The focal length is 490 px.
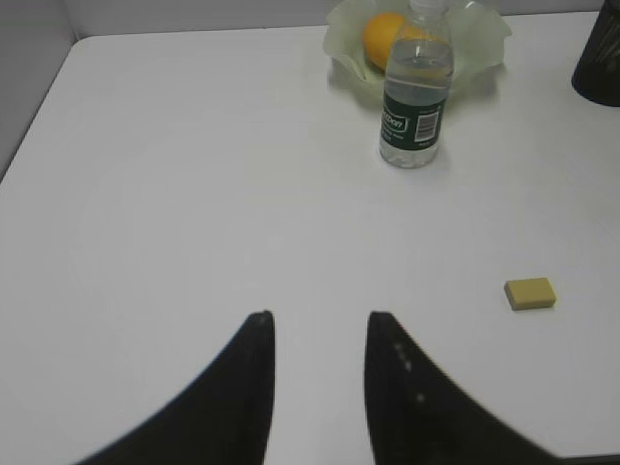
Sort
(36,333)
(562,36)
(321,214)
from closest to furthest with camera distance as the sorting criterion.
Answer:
(36,333), (321,214), (562,36)

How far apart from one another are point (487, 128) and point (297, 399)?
0.351 m

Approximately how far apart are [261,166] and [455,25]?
32.1cm

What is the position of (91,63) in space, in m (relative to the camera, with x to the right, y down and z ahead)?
(-0.279, -0.217, 0.630)

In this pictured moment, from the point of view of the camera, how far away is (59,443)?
33.6 cm

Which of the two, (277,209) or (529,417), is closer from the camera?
(529,417)

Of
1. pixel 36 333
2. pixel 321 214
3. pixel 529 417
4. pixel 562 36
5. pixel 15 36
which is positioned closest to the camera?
pixel 529 417

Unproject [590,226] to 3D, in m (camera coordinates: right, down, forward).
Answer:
(0.247, -0.005, 0.440)

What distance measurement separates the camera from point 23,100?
0.541 m

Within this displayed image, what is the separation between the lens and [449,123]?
53.6 cm

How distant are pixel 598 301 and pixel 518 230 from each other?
83 mm

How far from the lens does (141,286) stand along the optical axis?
0.413m

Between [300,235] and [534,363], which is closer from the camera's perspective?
[534,363]

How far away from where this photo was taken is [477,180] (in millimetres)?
480

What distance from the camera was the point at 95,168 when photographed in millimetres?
504

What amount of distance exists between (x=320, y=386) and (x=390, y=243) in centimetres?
14.2

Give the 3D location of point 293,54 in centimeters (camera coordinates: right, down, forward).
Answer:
(-2.1, -23.0, 63.1)

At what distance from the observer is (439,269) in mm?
416

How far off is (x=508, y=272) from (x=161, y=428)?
0.388 meters

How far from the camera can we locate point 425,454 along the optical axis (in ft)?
0.219

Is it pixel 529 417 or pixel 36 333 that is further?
pixel 36 333

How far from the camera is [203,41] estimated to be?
25.86 inches

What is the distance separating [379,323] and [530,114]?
0.509 metres
